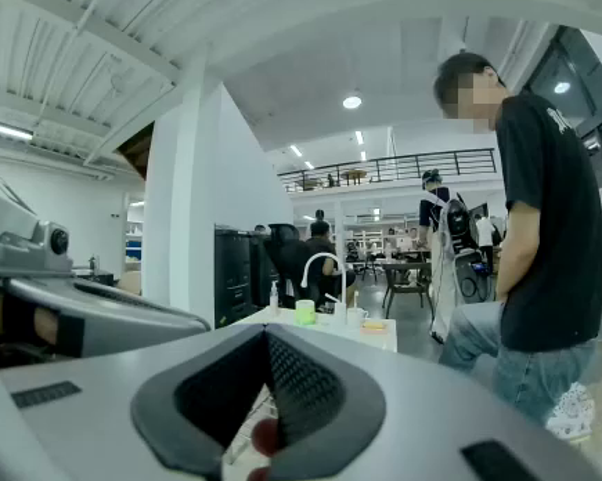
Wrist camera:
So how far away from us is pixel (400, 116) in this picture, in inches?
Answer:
Roughly 230.5 in.
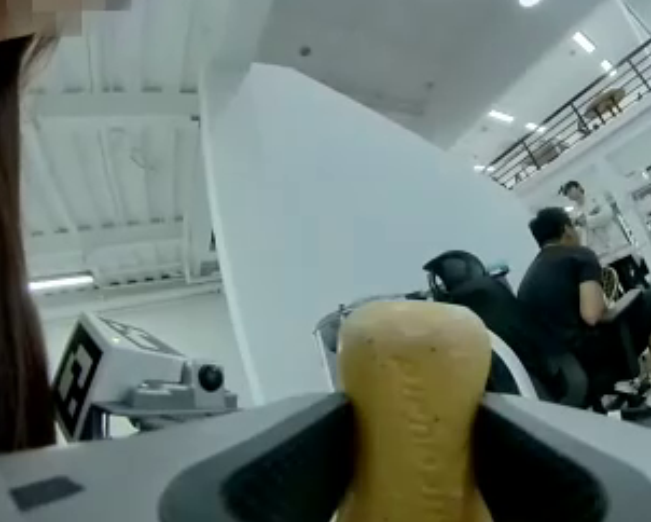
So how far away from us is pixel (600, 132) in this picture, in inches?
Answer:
Roughly 148.3 in.
